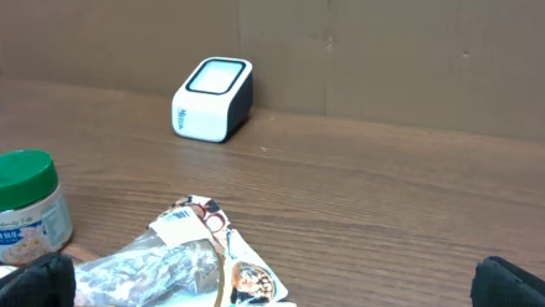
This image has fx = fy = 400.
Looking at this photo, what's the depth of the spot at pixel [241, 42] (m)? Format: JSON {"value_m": 0.651}
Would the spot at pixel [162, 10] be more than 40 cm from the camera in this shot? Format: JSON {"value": true}
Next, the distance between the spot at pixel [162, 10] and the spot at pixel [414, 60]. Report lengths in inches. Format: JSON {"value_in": 16.6}
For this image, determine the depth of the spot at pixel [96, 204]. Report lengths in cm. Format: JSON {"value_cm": 45.2}
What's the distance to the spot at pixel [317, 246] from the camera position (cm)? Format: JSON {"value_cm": 38.3}
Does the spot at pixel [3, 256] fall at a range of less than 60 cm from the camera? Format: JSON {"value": true}
